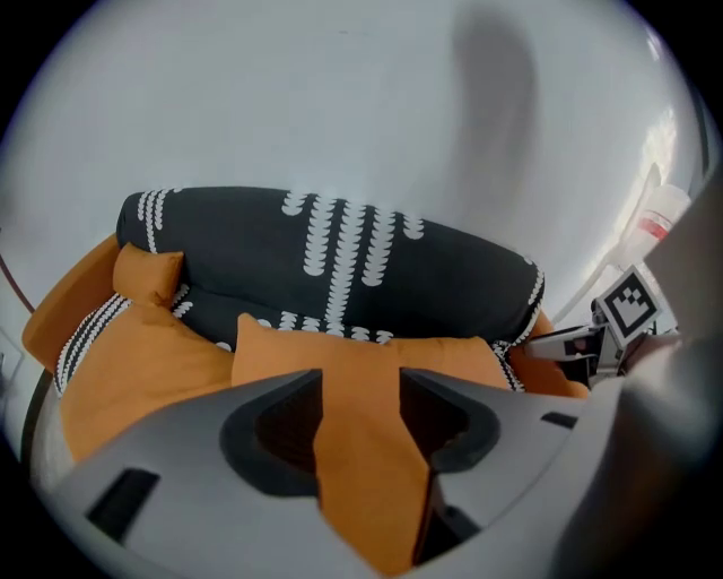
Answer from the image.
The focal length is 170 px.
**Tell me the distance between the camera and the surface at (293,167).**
roughly 28.6 centimeters

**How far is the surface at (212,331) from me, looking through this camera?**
roughly 33.6 centimeters

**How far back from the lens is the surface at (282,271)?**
roughly 35.5 centimeters

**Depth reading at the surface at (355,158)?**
roughly 27.7 centimeters

